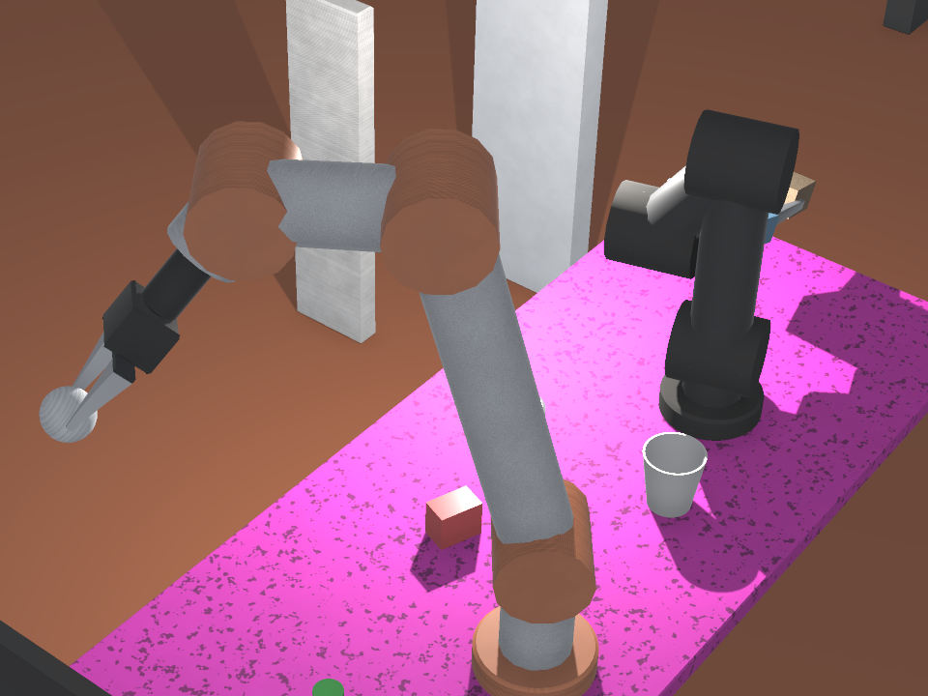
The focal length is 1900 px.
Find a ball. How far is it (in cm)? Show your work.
Position in the image: (63, 412)
Edge pixels: (53, 389), (80, 439)
Size in pixels = sqrt((80 - 53)**2 + (439 - 389)**2) = 57 px
Physical size ~ 5.5 cm
Distance = focal length * physical size / size in pixels = 1900 * 5.5 / 57 = 183.3 cm
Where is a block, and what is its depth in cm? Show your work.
Position in the image: (453, 517)
Edge pixels: (444, 495), (463, 540)
Size in pixels = sqrt((463 - 444)**2 + (540 - 495)**2) = 49 px
Physical size ~ 5.9 cm
Distance = focal length * physical size / size in pixels = 1900 * 5.9 / 49 = 228.8 cm
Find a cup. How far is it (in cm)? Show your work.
Position in the image: (672, 472)
Edge pixels: (675, 432), (675, 516)
Size in pixels = 516 - 432 = 84 px
Physical size ~ 10.3 cm
Distance = focal length * physical size / size in pixels = 1900 * 10.3 / 84 = 233.0 cm
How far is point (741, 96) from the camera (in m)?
4.36
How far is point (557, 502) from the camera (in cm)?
195.1
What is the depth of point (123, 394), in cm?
347.4
